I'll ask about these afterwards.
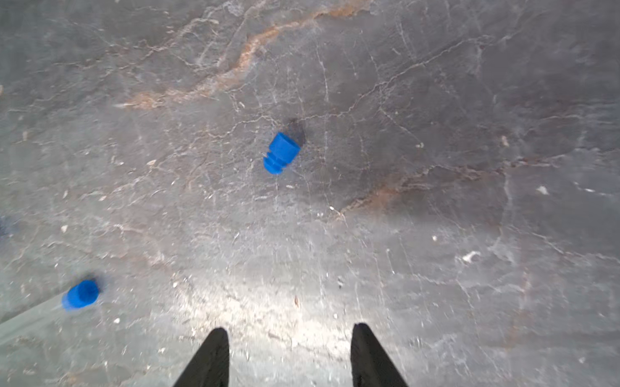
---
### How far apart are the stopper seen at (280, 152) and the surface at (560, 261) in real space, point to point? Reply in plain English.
As the crow flies, the stopper seen at (280, 152) to the surface at (560, 261) is 0.157m.

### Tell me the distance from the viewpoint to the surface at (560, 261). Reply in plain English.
Relative to the camera, the surface at (560, 261) sits at a depth of 0.159m.

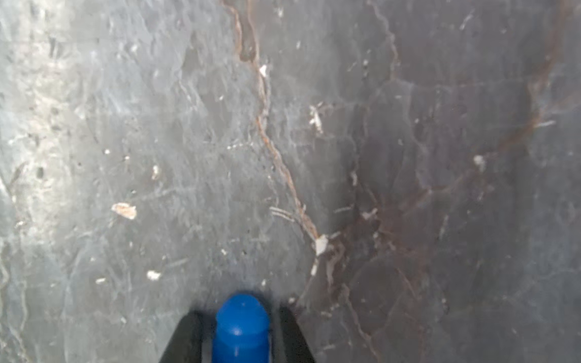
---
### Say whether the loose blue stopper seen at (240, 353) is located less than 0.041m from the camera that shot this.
no

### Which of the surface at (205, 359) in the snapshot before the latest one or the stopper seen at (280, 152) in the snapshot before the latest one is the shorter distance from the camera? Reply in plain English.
For the surface at (205, 359) in the snapshot before the latest one versus the stopper seen at (280, 152) in the snapshot before the latest one, closer to the camera is the surface at (205, 359) in the snapshot before the latest one.

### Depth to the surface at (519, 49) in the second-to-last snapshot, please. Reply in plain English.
Relative to the camera, the surface at (519, 49) in the second-to-last snapshot sits at a depth of 0.153m.

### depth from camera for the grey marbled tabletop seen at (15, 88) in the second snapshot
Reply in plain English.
The camera's distance to the grey marbled tabletop seen at (15, 88) in the second snapshot comes out to 0.071m.

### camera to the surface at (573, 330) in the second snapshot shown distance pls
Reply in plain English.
Measured from the camera, the surface at (573, 330) in the second snapshot shown is 0.129m away.

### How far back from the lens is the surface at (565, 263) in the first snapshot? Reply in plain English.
From the lens, the surface at (565, 263) in the first snapshot is about 0.159m away.

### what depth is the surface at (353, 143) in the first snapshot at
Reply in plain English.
The range from the camera to the surface at (353, 143) in the first snapshot is 0.167m.

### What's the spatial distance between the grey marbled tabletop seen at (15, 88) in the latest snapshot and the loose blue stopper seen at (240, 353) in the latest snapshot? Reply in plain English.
In the real scene, the grey marbled tabletop seen at (15, 88) in the latest snapshot and the loose blue stopper seen at (240, 353) in the latest snapshot are separated by 0.084m, point to point.

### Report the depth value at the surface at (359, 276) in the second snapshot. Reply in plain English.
The camera is separated from the surface at (359, 276) in the second snapshot by 0.107m.

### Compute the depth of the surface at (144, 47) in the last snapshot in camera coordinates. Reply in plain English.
As far as I can tell, the surface at (144, 47) in the last snapshot is 0.076m from the camera.

